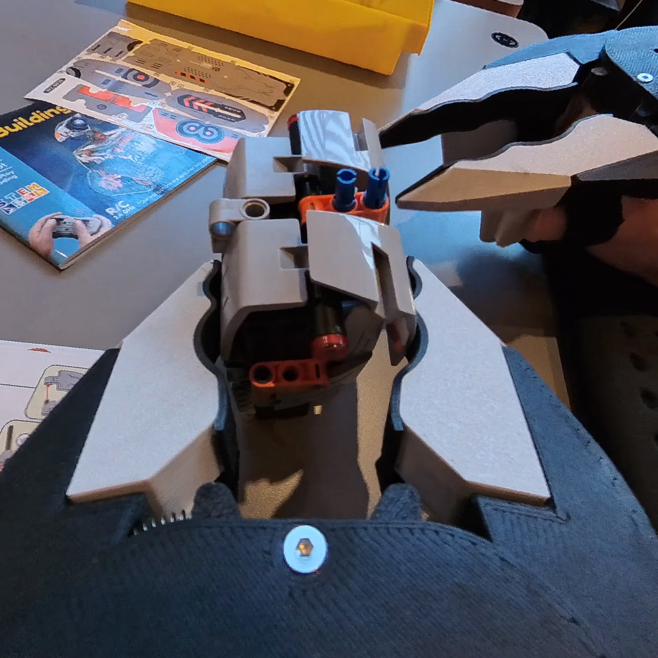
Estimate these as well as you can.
Distance of the surface at x=443, y=316 from the lens (cm)? No need to be exact. Just the number.

10

How far away does the surface at x=398, y=377 sit from the point where this was shot (cm)? No need to be exact. Just the number.

8

Find the depth of the surface at x=490, y=292. Answer in cm. No need to be exact. Just the number.

24

Would the surface at x=595, y=466 be farther from the viewpoint than the surface at x=461, y=182? (yes/no)

No.

what is distance of the surface at x=49, y=52 to the camera
Answer in cm. No need to be exact. Just the number.

26

Find the distance between the surface at x=219, y=214 and the camera. Answer in cm. No need to be exact. Just the number.

9

